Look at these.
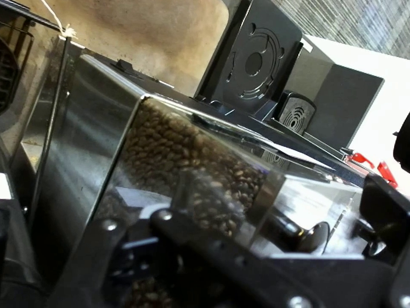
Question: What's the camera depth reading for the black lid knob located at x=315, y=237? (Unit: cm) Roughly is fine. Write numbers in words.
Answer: Eighteen centimetres.

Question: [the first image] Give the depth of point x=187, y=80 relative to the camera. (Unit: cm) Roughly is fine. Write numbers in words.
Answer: Sixty centimetres.

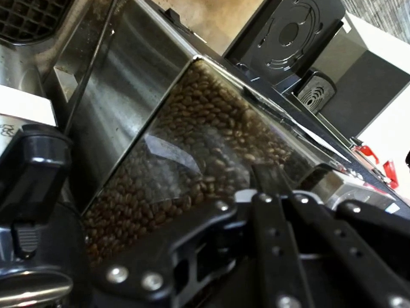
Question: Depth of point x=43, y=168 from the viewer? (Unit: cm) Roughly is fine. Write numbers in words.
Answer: Eighteen centimetres.

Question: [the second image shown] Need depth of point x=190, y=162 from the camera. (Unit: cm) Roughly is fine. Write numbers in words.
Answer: Twenty-four centimetres.

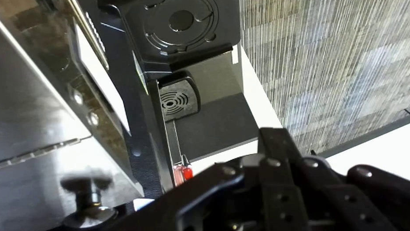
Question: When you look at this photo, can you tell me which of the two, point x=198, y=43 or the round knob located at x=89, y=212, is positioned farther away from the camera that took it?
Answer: Point x=198, y=43.

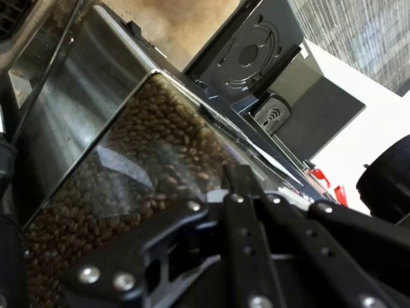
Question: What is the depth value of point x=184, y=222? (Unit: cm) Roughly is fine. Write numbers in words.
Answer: Eleven centimetres.

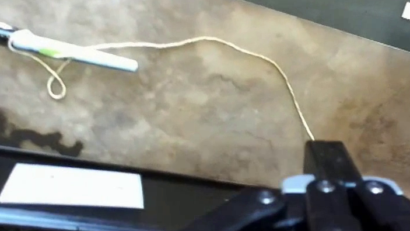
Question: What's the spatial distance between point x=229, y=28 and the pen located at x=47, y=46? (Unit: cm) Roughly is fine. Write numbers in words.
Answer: Fourteen centimetres.

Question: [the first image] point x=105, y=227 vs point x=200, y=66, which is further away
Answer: Point x=200, y=66.

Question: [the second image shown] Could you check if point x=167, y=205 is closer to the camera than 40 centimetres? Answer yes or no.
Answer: Yes.

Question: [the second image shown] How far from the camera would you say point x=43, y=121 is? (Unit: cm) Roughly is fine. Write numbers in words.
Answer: Twenty-eight centimetres.

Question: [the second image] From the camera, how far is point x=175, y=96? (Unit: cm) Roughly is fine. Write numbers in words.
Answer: Twenty-seven centimetres.

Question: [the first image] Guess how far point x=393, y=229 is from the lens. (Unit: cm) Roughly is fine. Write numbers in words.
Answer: Thirteen centimetres.

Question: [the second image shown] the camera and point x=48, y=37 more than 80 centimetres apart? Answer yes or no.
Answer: No.

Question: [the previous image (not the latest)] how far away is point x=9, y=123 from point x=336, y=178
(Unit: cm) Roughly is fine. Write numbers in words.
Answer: Seventy-seven centimetres.

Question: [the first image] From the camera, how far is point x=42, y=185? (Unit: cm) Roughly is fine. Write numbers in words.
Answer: Thirty-six centimetres.

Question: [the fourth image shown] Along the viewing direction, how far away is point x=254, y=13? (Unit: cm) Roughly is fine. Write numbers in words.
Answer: Sixty-one centimetres.

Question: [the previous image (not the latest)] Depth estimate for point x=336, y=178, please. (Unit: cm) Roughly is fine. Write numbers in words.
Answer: Eighty-six centimetres.

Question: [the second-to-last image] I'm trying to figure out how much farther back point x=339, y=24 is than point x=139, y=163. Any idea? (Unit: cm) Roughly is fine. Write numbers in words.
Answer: One hundred ninety-eight centimetres.

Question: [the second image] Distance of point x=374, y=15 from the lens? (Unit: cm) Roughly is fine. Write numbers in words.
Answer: Two hundred fourteen centimetres.

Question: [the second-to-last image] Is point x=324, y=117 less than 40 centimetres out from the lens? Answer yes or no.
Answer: No.

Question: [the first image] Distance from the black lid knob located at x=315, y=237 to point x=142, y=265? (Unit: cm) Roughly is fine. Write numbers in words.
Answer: Eleven centimetres.

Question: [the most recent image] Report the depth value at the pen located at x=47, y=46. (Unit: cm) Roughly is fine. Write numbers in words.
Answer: Thirty-three centimetres.

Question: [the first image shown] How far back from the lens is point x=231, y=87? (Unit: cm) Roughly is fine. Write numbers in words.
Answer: Sixty-seven centimetres.

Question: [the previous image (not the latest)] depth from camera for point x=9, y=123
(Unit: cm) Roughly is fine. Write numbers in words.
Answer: Thirty-six centimetres.

